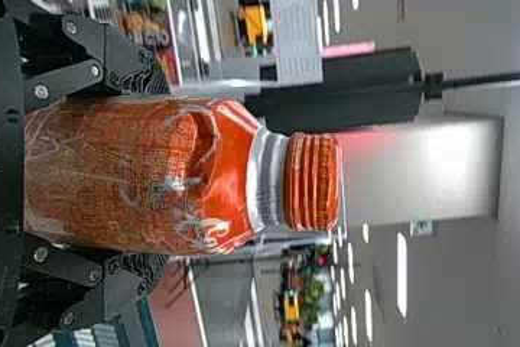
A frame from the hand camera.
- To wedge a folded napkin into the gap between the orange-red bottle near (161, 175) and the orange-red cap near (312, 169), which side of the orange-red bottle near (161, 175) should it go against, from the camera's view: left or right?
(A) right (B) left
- (A)
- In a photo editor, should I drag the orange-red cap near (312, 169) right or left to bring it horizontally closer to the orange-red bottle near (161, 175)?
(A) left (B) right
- (A)
